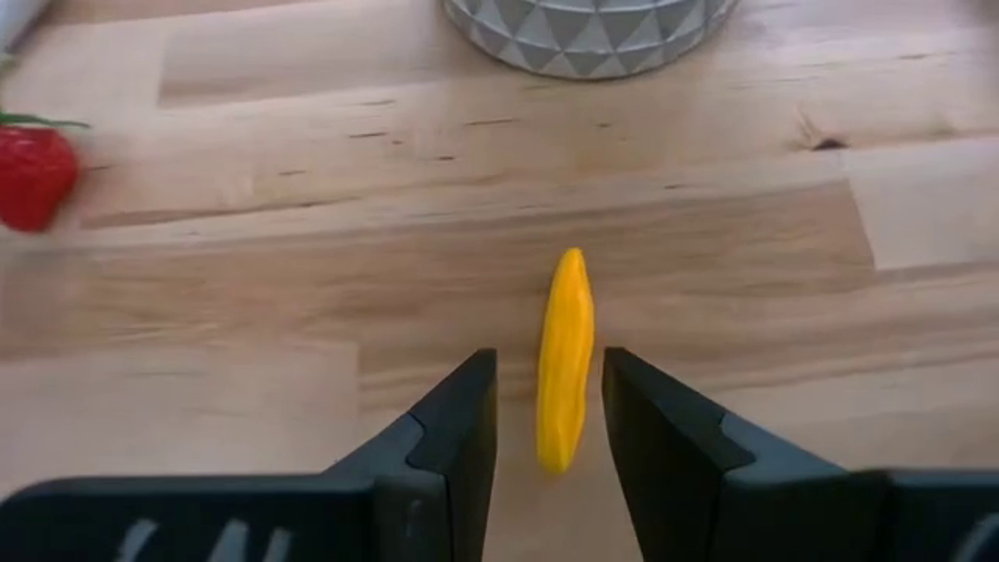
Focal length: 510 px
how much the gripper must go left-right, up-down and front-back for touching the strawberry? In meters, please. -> left 0.164 metres, up 0.034 metres, forward 0.070 metres
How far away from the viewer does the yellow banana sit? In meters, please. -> roughly 0.148 metres
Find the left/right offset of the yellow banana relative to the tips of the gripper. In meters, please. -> right 0.006 metres
